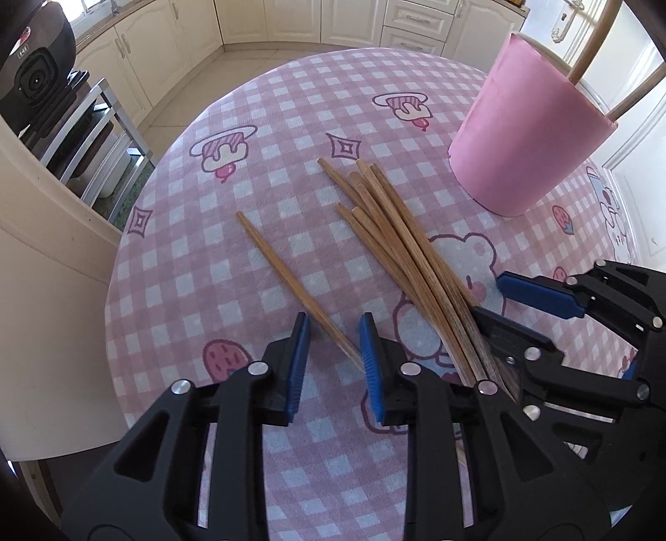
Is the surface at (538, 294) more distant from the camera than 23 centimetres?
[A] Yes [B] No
[B]

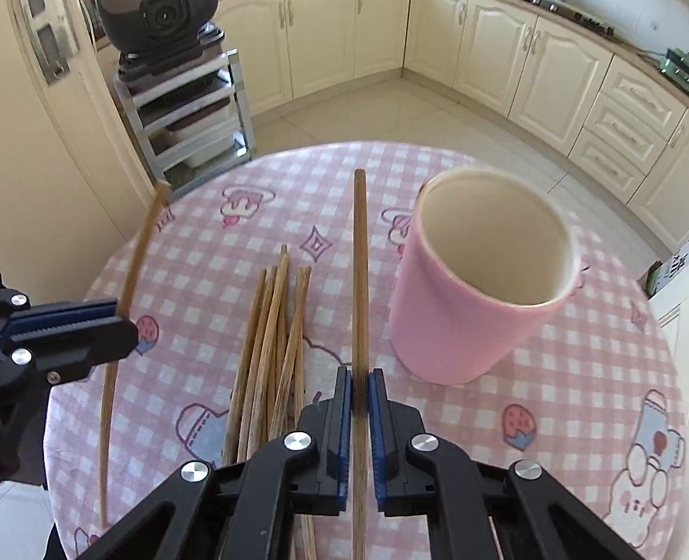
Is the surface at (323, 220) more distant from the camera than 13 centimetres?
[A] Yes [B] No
[A]

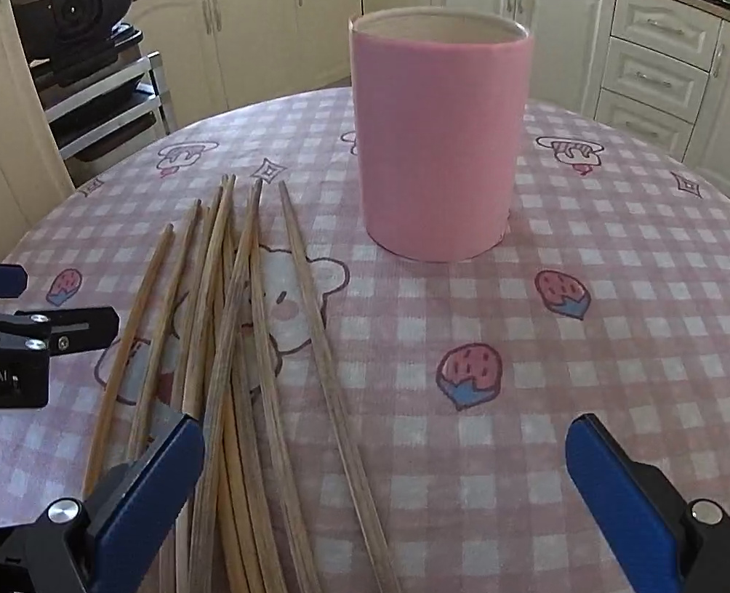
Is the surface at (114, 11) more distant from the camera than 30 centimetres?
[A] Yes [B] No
[A]

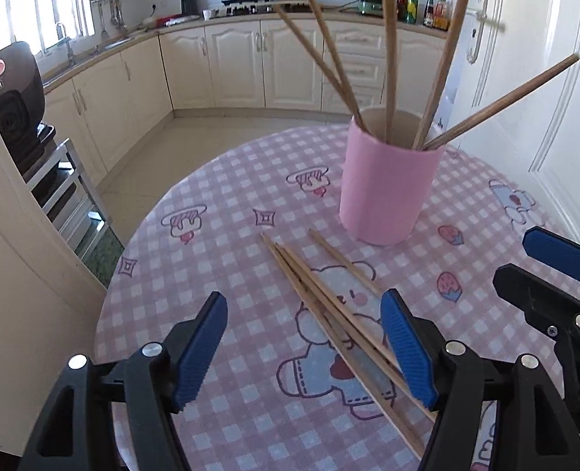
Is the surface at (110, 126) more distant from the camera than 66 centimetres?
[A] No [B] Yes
[B]

